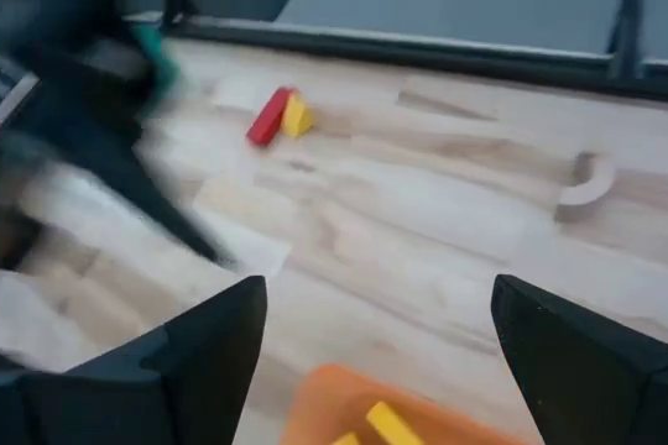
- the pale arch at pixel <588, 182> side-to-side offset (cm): 18 to the right
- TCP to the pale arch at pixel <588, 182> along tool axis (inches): 8
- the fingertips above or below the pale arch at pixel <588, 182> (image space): below
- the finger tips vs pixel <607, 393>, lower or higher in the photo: higher
